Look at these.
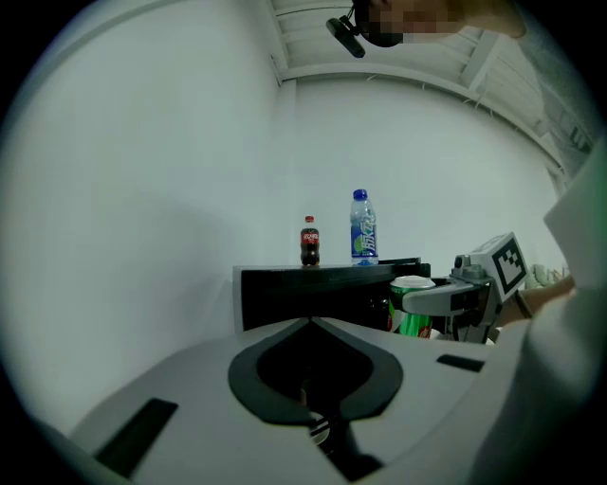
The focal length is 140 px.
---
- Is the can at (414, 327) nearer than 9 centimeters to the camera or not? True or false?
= False.
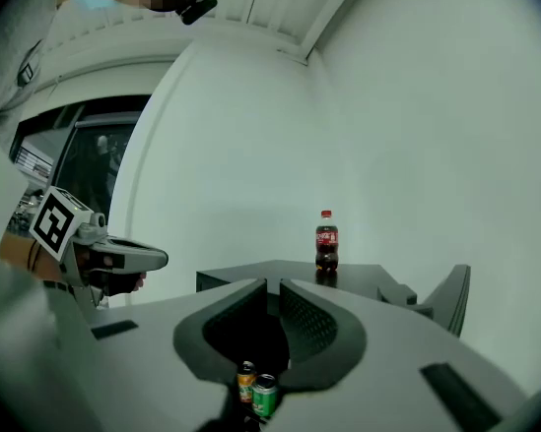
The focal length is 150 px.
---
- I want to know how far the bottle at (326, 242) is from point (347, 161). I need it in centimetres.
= 50.5
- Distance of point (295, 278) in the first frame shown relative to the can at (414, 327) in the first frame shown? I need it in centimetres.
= 16.4
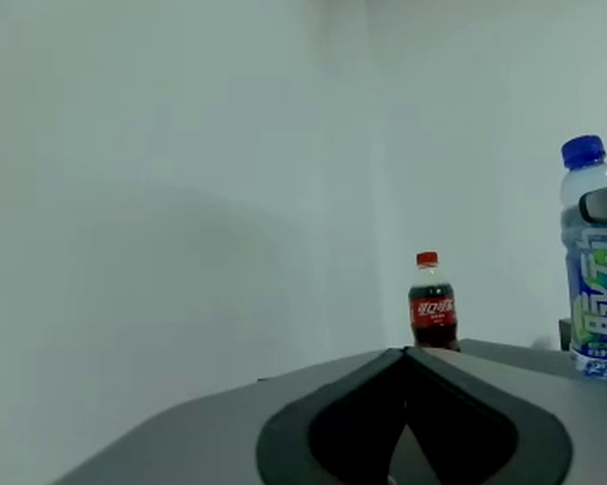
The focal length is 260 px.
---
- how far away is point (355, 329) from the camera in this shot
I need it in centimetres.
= 61.5
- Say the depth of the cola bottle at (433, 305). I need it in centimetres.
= 28.5
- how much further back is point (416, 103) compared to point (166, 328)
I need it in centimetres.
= 29.6
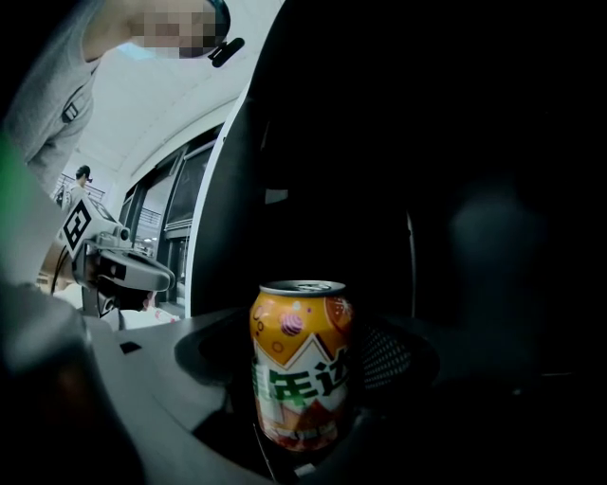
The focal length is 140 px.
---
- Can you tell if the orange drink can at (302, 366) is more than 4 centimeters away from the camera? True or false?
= True.
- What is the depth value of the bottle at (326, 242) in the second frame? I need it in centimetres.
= 36.3
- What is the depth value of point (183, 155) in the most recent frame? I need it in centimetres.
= 114.9
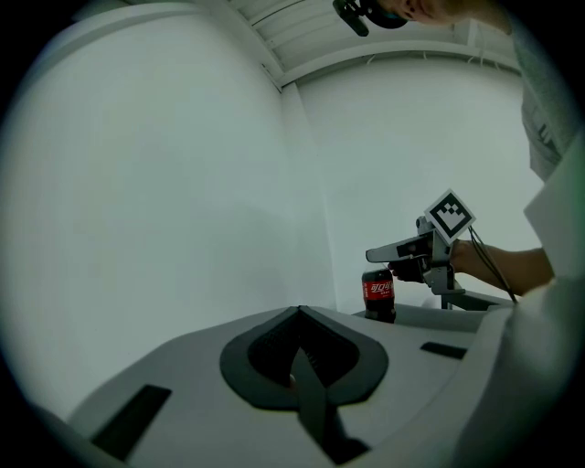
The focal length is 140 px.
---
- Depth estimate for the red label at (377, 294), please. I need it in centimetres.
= 21.5
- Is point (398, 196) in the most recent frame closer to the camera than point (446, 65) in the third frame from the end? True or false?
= True.
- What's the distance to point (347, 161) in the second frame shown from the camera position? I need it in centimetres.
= 65.6
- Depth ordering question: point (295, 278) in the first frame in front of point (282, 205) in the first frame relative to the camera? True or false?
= True.
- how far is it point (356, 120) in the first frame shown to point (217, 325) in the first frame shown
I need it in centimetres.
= 139.1
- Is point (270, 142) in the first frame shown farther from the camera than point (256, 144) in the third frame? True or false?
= True.
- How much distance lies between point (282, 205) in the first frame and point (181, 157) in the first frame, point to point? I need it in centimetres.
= 52.4
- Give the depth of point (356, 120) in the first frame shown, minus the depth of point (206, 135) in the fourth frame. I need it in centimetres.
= -31.8
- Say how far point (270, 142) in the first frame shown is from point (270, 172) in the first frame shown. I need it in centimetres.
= 25.4
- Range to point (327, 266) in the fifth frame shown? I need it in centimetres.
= 53.9
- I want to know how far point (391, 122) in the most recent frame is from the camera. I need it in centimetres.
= 51.2
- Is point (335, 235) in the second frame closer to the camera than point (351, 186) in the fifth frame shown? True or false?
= True.
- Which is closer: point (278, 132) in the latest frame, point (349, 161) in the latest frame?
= point (349, 161) in the latest frame
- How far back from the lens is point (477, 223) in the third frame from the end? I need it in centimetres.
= 52.5
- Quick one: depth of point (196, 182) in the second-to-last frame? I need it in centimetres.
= 106.3
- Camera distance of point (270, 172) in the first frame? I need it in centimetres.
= 79.8
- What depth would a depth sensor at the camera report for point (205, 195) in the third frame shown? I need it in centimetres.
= 40.8
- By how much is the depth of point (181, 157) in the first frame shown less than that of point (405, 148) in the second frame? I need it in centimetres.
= 11.6
